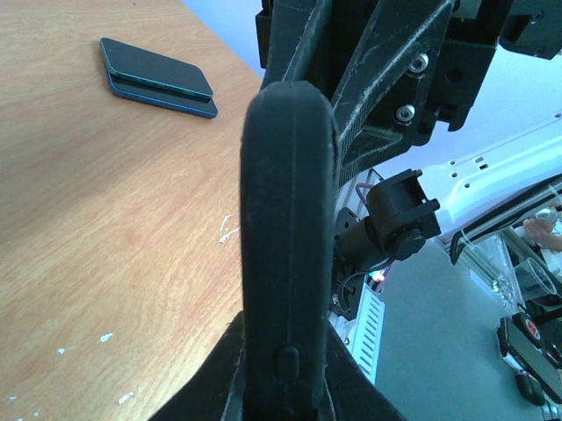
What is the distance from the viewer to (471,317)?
63.0 cm

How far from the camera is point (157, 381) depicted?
262mm

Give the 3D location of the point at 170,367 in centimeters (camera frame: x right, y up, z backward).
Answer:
(-8.6, -12.8, -27.3)

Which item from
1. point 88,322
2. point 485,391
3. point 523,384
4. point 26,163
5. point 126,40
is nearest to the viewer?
point 88,322

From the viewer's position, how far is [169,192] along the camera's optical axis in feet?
1.22

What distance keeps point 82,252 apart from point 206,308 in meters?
0.12

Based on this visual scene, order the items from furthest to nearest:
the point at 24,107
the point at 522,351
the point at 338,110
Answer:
the point at 522,351 > the point at 24,107 > the point at 338,110

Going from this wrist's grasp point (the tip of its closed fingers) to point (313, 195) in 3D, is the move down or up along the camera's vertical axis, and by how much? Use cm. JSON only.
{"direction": "up", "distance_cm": 3.5}

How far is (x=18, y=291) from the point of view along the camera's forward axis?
0.785 feet

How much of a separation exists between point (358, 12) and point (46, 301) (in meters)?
0.27

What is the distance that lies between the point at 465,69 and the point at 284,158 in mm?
138

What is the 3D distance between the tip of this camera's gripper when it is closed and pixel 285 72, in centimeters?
8.0

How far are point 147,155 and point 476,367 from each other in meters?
0.58

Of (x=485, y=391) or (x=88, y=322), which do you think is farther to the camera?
(x=485, y=391)

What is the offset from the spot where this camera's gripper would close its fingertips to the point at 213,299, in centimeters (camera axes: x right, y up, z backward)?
(-6.3, -5.5, -23.7)

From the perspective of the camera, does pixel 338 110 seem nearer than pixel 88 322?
Yes

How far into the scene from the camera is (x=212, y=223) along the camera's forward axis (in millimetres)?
386

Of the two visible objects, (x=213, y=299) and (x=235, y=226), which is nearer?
(x=213, y=299)

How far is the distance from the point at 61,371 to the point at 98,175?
6.91 inches

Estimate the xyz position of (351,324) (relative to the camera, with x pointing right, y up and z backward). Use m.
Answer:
(0.092, -0.146, -0.427)

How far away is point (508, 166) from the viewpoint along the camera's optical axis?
1.181 ft

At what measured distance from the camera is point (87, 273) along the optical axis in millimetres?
274

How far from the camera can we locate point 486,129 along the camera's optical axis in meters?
0.63

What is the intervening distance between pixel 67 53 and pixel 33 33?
35 mm

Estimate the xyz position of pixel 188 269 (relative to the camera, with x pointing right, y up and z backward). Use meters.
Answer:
(-0.087, -0.060, -0.334)

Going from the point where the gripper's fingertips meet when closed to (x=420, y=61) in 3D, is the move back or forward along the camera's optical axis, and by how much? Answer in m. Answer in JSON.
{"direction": "forward", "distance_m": 0.029}

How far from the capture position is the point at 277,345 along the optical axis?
0.05 metres
